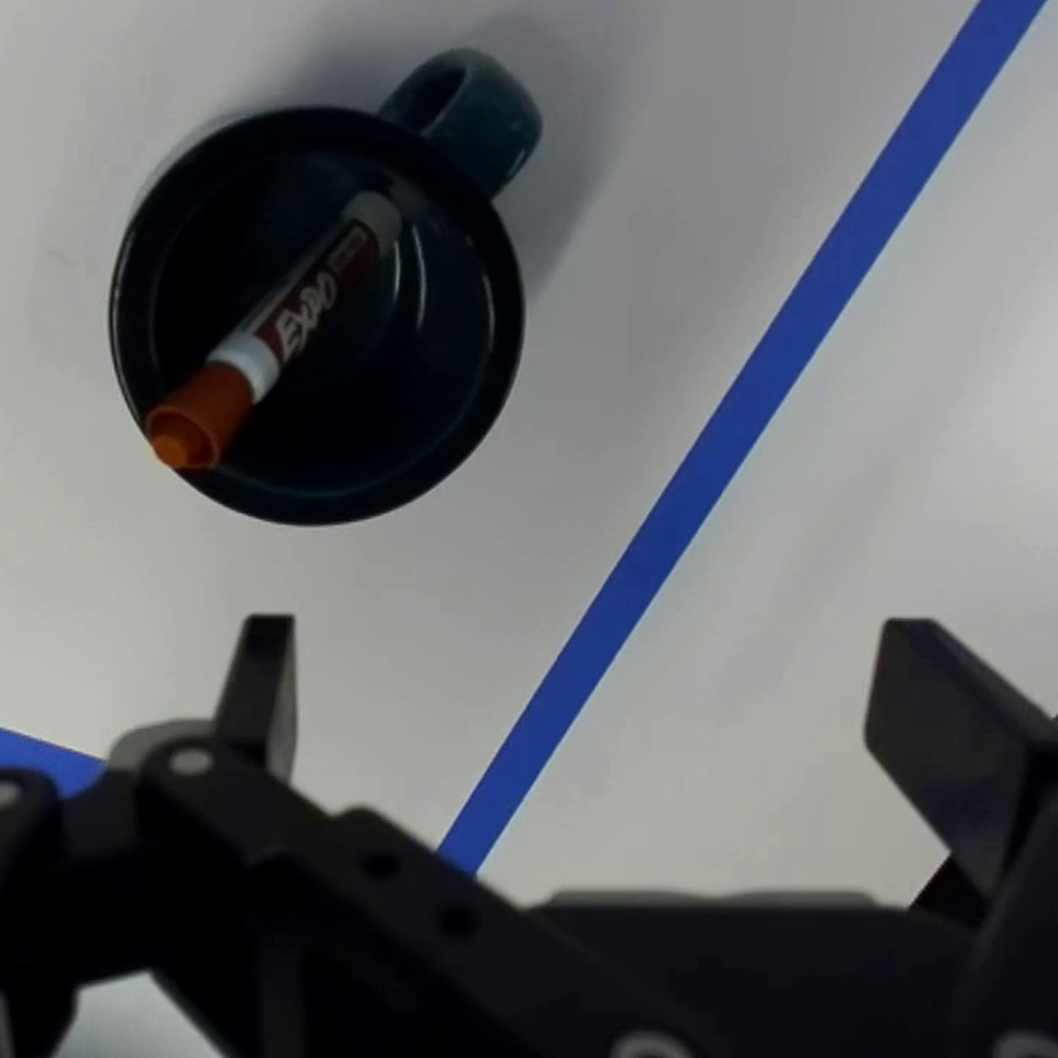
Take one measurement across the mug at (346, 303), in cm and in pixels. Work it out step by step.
Physical size ~ 10.1 cm
Opposite edges: (283, 110), (410, 499)
Apparent size = sqrt((410 - 283)**2 + (499 - 110)**2) = 409 px
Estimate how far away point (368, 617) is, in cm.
40.1
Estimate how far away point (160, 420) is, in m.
0.251
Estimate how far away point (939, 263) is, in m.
0.398
